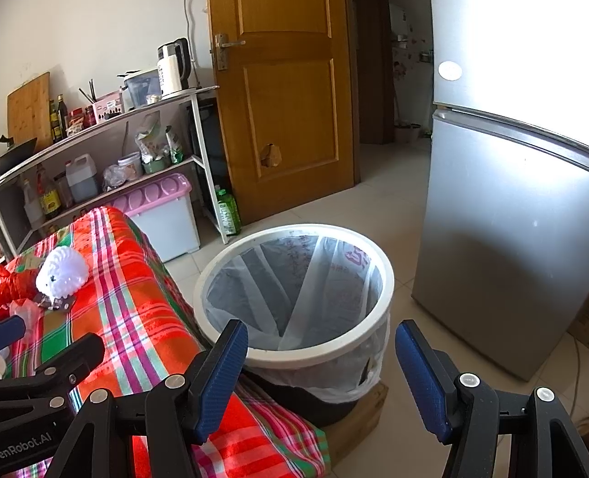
direct distance the grey fridge at <526, 177>–the wooden door at <285, 86> (centimeters): 116.3
how much farther the point at <378, 196> is than the wooden door at <285, 86> (centimeters): 34.9
depth order the point at <244, 188> vs the grey fridge at <526, 177> - farther: point at <244, 188>
far object the point at <329, 290> vs the point at <457, 234>: point at <457, 234>
the bin at <297, 295>–the point at <329, 290> distance (centimeters): 6.1
the point at <244, 188> to the point at <457, 234> dist (centimeters): 102.4
the bin at <297, 295> depth estimate (centimeters): 46.1
